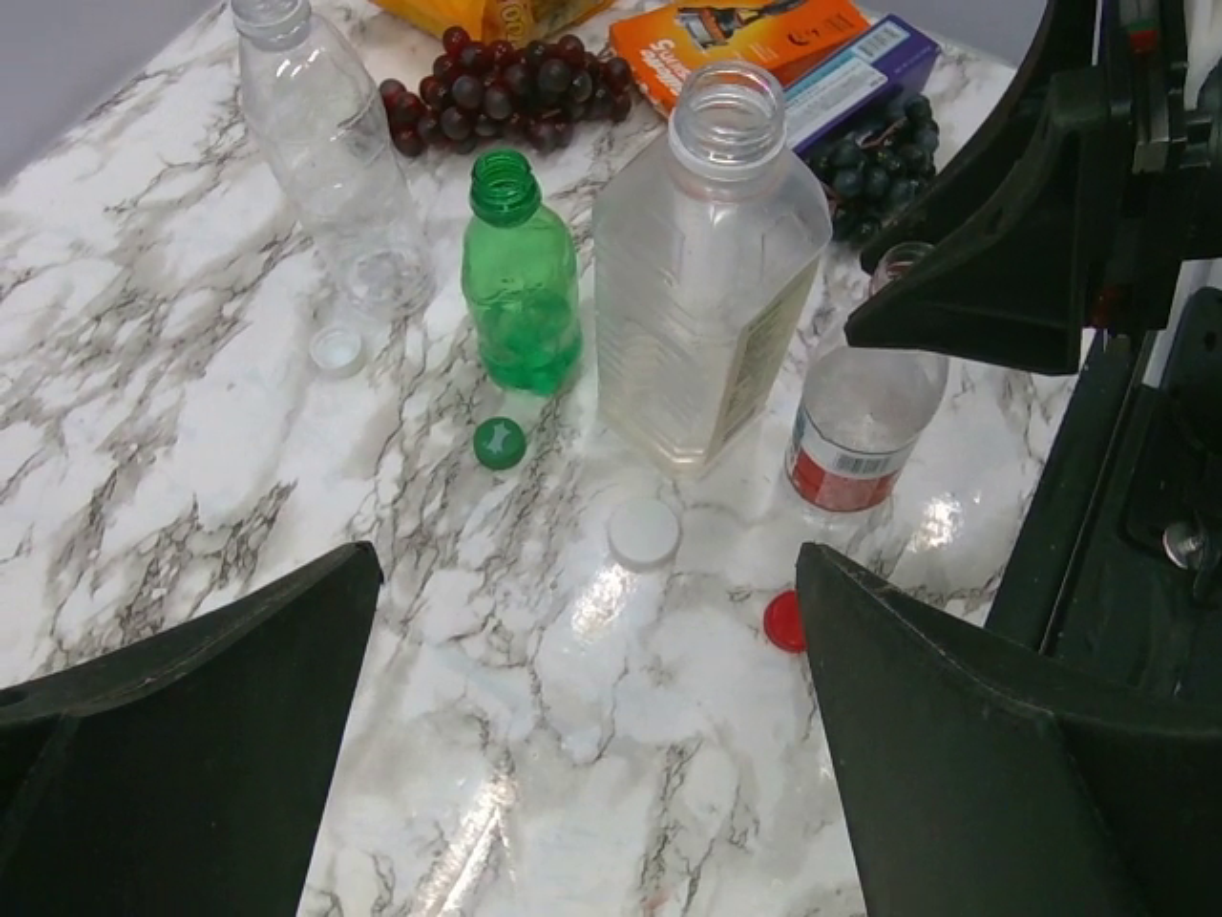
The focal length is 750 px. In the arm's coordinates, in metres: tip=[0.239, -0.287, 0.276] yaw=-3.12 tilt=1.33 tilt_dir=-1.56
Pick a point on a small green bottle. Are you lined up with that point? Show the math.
Small green bottle: pixel (520, 256)
Going straight down, the gripper lands at: (602, 727)
Error right in the picture ~ -0.037 m
Error up in the picture ~ 0.192 m
Picture right, in the arm's axes = (cos(yaw), sin(yaw)) = (cos(-3.12), sin(-3.12)) = (-1.000, -0.022)
Picture up, in the arm's axes = (-sin(yaw), cos(yaw)) = (0.022, -1.000)
Move = error right * picture right + error up * picture up = -0.037 * (-1.000, -0.022) + 0.192 * (0.022, -1.000) = (0.041, -0.191) m
New position = tip + move = (0.239, -0.287) + (0.041, -0.191) = (0.280, -0.478) m
Distance to move = sqrt(0.041**2 + (-0.191)**2) = 0.195 m
Lined up (within 0.02 m)? 0.195 >= 0.02, so no
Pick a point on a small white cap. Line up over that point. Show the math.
Small white cap: pixel (642, 530)
Going straight down, the gripper lands at: (602, 727)
Error right in the picture ~ 0.022 m
Error up in the picture ~ 0.102 m
Picture right, in the arm's axes = (cos(yaw), sin(yaw)) = (cos(-3.12), sin(-3.12)) = (-1.000, -0.022)
Picture up, in the arm's axes = (-sin(yaw), cos(yaw)) = (0.022, -1.000)
Move = error right * picture right + error up * picture up = 0.022 * (-1.000, -0.022) + 0.102 * (0.022, -1.000) = (-0.020, -0.102) m
New position = tip + move = (0.239, -0.287) + (-0.020, -0.102) = (0.219, -0.389) m
Distance to move = sqrt((-0.020)**2 + (-0.102)**2) = 0.104 m
Lined up to begin with (within 0.02 m)? 0.104 >= 0.02, so no
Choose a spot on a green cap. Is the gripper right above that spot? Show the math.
Green cap: pixel (499, 438)
Going straight down, the gripper lands at: (602, 727)
Error right in the picture ~ -0.059 m
Error up in the picture ~ 0.156 m
Picture right, in the arm's axes = (cos(yaw), sin(yaw)) = (cos(-3.12), sin(-3.12)) = (-1.000, -0.022)
Picture up, in the arm's axes = (-sin(yaw), cos(yaw)) = (0.022, -1.000)
Move = error right * picture right + error up * picture up = -0.059 * (-1.000, -0.022) + 0.156 * (0.022, -1.000) = (0.062, -0.155) m
New position = tip + move = (0.239, -0.287) + (0.062, -0.155) = (0.301, -0.442) m
Distance to move = sqrt(0.062**2 + (-0.155)**2) = 0.167 m
Lined up (within 0.02 m)? 0.167 >= 0.02, so no
